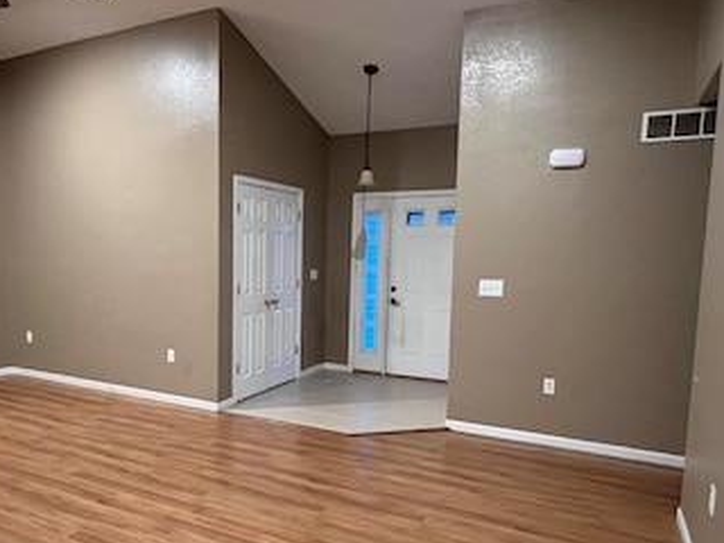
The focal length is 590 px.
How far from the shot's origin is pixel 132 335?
5.24m

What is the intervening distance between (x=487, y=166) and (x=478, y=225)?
1.42 ft

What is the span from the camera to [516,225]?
181 inches

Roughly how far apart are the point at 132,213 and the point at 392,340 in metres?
3.20

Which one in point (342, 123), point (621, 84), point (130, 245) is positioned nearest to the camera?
point (621, 84)

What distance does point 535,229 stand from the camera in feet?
14.9

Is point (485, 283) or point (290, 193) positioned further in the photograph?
point (290, 193)

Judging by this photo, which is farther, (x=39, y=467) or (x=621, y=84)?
(x=621, y=84)

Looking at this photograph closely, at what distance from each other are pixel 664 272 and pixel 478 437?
66.8 inches

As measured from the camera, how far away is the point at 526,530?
3.13 meters

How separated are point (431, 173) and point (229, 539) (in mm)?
4690

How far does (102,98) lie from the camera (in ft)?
17.2

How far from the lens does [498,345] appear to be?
467 cm

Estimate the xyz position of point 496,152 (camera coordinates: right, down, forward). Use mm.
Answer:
(927, -849, 4615)

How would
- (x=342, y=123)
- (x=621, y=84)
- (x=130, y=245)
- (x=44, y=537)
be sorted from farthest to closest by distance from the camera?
1. (x=342, y=123)
2. (x=130, y=245)
3. (x=621, y=84)
4. (x=44, y=537)

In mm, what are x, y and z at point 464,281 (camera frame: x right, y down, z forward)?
(743, 96, 4757)

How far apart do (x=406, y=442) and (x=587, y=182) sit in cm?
222

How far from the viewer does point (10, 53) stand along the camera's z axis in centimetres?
561

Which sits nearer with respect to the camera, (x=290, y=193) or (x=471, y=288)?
(x=471, y=288)

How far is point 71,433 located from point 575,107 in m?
4.33

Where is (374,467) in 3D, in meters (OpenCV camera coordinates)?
(0.05, 1.30, 3.87)

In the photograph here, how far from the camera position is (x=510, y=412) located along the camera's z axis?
183 inches

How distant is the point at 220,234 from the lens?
486 cm
